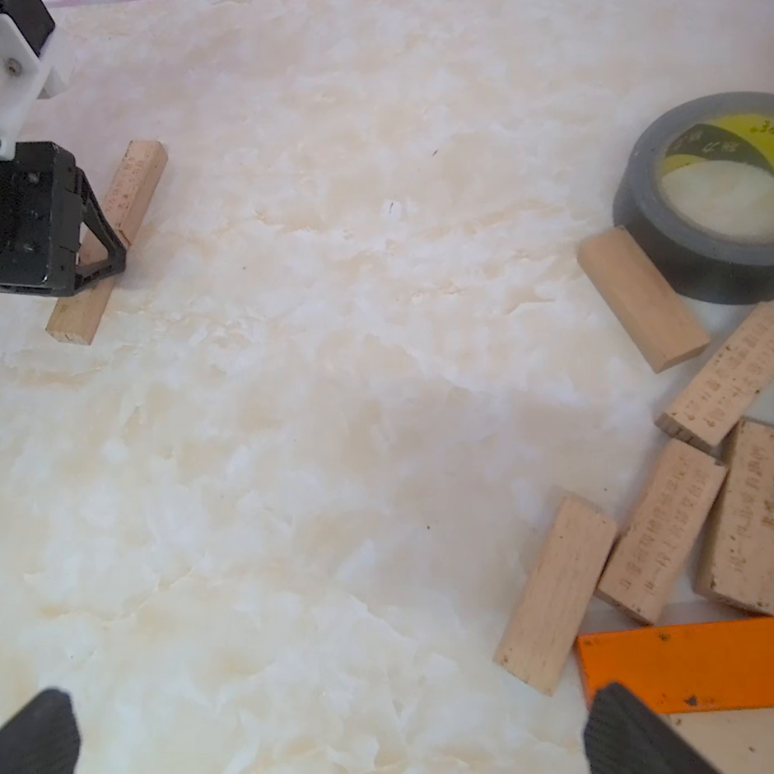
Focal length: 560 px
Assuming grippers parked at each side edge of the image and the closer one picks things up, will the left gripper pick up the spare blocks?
no
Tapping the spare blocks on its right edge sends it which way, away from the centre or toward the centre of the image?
toward the centre
